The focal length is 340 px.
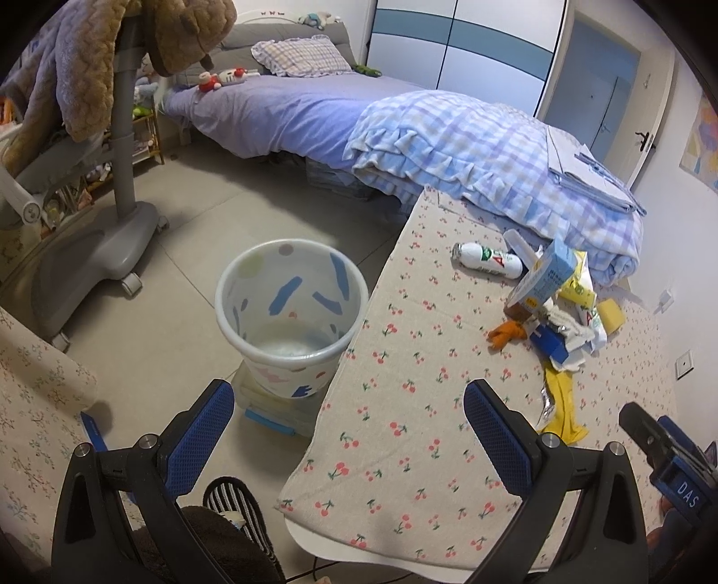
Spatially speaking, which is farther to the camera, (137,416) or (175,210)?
(175,210)

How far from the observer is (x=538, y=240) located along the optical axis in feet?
1.515

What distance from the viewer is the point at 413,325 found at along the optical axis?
0.313 m

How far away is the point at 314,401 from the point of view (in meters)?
0.426

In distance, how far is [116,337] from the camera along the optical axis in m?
0.547

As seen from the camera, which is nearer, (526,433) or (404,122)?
(526,433)

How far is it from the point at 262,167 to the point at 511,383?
4.167 ft

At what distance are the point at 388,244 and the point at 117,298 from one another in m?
0.890

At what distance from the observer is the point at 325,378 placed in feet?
1.260

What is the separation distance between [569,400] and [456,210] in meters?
0.383

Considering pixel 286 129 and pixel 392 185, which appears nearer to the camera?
pixel 392 185

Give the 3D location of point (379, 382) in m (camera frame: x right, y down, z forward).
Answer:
(0.028, 0.077, 0.265)

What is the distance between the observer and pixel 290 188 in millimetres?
1030

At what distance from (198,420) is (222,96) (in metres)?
1.284

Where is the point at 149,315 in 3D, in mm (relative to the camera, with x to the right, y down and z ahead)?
(-547, 30, 609)

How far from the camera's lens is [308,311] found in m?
0.491

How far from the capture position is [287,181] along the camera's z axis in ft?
3.494

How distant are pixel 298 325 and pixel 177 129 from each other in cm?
163.6

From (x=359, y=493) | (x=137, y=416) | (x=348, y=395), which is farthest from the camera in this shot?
(x=137, y=416)

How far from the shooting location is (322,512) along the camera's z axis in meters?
0.177

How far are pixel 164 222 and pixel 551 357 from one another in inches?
43.56

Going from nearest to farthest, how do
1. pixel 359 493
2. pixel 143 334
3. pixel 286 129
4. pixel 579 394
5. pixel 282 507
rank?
pixel 282 507
pixel 359 493
pixel 579 394
pixel 143 334
pixel 286 129

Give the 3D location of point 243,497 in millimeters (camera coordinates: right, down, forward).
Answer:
(-193, 350, 383)
